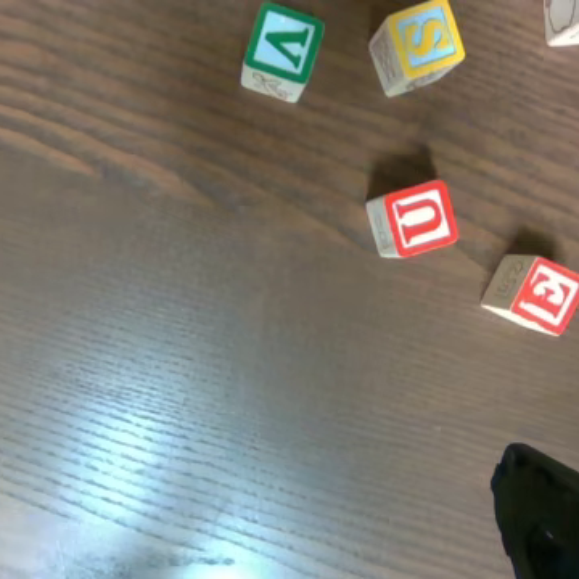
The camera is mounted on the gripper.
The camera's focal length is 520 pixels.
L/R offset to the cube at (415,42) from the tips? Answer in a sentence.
To line the gripper up with the cube at (415,42), it needs to move 0.080 metres to the right.
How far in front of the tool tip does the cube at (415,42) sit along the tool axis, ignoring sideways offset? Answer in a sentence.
For the fingertips to be even with the cube at (415,42), the arm must advance 0.190 metres.
